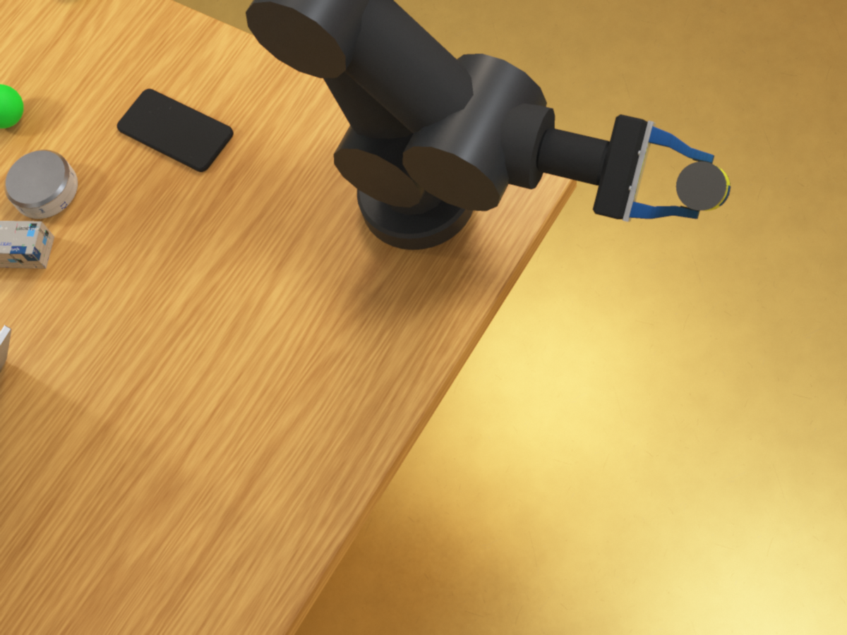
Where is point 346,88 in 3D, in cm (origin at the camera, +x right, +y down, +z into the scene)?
(-7.7, -22.7, 122.2)

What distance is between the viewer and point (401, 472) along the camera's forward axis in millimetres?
2146

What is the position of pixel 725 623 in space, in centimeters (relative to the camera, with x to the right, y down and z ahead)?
(48.0, 48.6, 195.6)

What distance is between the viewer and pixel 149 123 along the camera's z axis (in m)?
1.570

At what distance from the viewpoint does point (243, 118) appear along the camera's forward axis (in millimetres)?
1561

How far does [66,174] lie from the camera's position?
1.524 metres

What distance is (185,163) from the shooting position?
1.536 meters

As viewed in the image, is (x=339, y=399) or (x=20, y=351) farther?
(x=20, y=351)

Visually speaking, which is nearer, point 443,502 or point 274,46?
point 274,46

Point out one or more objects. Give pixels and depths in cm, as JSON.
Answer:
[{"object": "can", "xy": [41, 184], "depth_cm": 152.1}]

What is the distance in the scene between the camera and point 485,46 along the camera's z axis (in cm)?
251.2

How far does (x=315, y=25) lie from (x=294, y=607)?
23.28 inches

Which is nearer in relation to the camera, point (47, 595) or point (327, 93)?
point (47, 595)

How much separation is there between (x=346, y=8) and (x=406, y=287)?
0.394m

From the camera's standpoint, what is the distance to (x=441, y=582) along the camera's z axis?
205.2 centimetres

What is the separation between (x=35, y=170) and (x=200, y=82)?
23.7 centimetres

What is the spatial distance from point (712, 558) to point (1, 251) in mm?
1203

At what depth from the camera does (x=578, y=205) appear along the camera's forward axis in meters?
2.320
